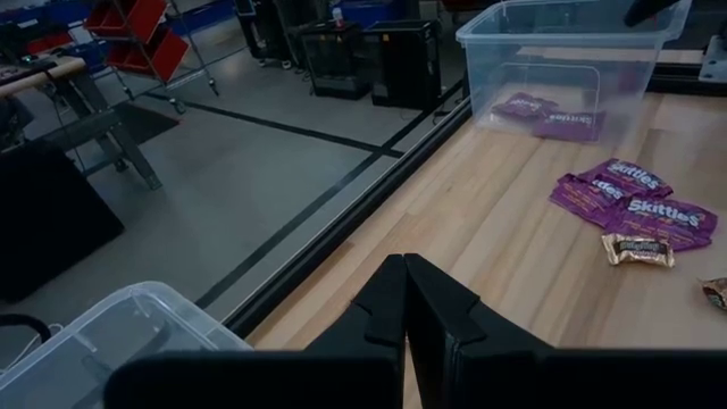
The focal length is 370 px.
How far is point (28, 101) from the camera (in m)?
3.249
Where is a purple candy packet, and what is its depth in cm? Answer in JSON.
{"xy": [586, 198], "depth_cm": 41.1}
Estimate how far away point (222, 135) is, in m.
2.885
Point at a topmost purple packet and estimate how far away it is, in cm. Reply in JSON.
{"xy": [617, 170], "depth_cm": 42.8}
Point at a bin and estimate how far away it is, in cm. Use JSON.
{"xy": [557, 50], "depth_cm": 44.5}
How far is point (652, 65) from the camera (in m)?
0.406
